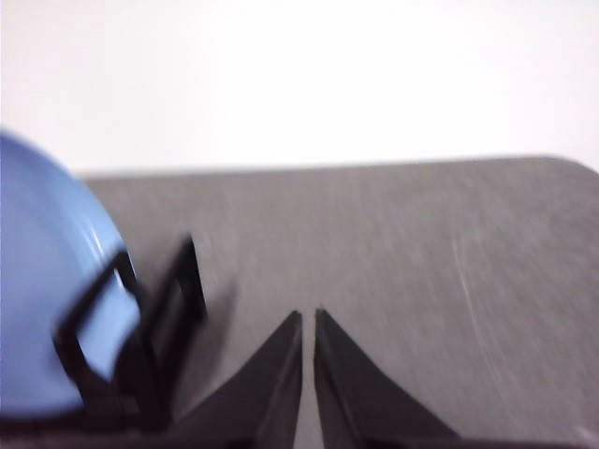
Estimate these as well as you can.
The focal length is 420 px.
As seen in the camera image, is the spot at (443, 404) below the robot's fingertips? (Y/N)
Y.
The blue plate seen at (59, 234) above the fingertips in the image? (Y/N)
Y.
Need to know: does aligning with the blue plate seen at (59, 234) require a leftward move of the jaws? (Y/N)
Y.
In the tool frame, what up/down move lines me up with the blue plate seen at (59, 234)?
0.062 metres down.
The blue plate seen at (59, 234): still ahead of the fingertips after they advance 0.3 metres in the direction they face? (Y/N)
N.
